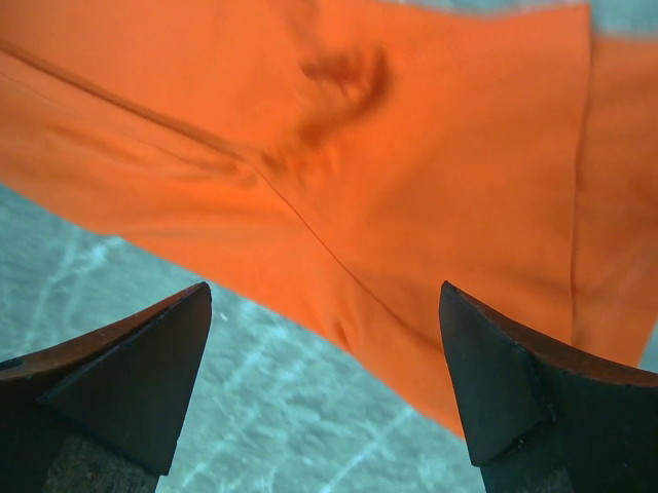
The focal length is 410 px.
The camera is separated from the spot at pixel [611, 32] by 19.4 centimetres.
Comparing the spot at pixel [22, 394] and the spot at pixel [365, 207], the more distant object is the spot at pixel [365, 207].
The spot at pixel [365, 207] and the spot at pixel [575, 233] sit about 11.5 centimetres from each other.
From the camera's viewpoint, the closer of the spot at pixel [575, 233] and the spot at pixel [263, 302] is the spot at pixel [575, 233].
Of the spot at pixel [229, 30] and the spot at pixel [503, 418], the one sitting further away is the spot at pixel [229, 30].
